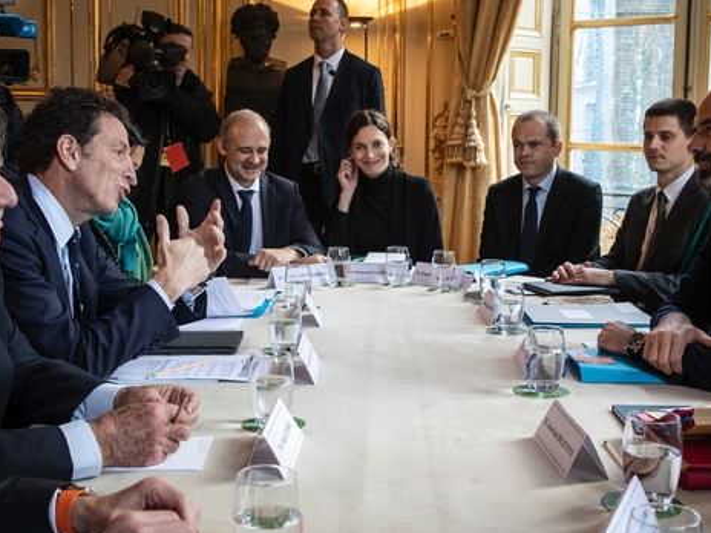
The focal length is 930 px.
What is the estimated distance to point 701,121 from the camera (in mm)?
2431

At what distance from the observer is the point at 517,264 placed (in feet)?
12.3

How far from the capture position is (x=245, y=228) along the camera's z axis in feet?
13.7

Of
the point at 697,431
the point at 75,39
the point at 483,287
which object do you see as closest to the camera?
the point at 697,431

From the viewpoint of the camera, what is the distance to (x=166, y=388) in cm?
170

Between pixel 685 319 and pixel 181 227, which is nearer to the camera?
pixel 685 319

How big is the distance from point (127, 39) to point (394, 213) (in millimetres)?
1681

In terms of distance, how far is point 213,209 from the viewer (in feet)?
9.25

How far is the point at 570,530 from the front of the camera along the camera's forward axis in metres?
1.20

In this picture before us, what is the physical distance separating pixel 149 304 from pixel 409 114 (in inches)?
169

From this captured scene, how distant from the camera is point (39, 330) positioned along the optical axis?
213cm

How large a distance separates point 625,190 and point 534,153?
167 cm

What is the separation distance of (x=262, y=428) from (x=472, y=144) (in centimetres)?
441

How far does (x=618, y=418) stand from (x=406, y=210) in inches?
109

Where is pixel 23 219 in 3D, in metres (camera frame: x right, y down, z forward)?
(-0.79, -0.11, 2.26)

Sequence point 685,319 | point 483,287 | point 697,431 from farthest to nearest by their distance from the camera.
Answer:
1. point 483,287
2. point 685,319
3. point 697,431

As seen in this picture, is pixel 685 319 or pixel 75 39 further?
pixel 75 39

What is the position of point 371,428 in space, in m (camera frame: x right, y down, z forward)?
(0.03, 0.28, 1.64)

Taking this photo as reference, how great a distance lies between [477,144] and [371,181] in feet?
4.73

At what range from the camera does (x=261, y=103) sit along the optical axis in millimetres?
5739

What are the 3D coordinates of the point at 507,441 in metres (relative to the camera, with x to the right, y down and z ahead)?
(0.26, 0.29, 1.56)

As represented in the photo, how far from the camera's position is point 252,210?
13.7ft

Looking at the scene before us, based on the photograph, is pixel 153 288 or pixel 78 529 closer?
pixel 78 529
